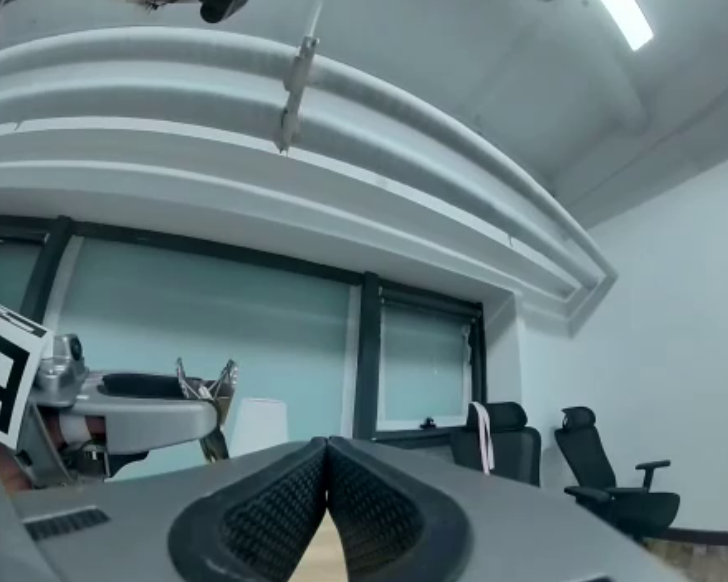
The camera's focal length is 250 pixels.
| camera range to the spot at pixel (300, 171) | 98cm |
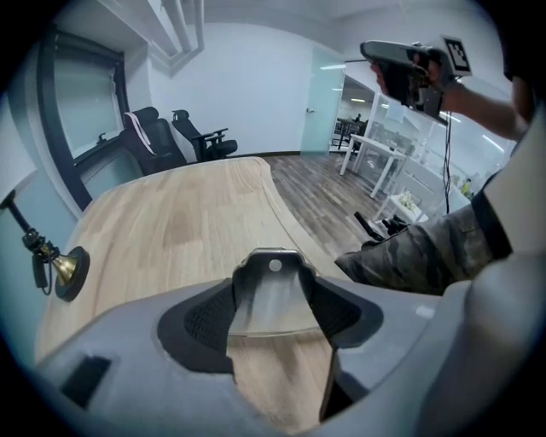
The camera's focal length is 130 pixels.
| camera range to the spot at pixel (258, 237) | 22cm |
